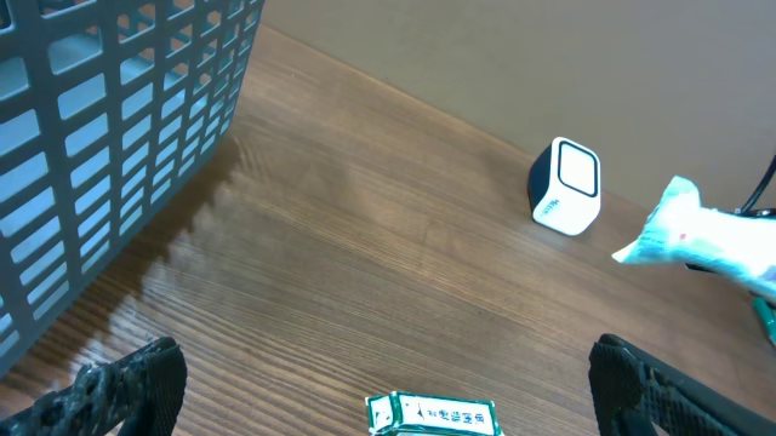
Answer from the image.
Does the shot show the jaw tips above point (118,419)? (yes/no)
yes

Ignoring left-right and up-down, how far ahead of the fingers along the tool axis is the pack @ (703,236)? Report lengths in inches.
approximately 7 inches

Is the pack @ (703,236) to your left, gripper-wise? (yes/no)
no

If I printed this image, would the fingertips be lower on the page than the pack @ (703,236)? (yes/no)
yes

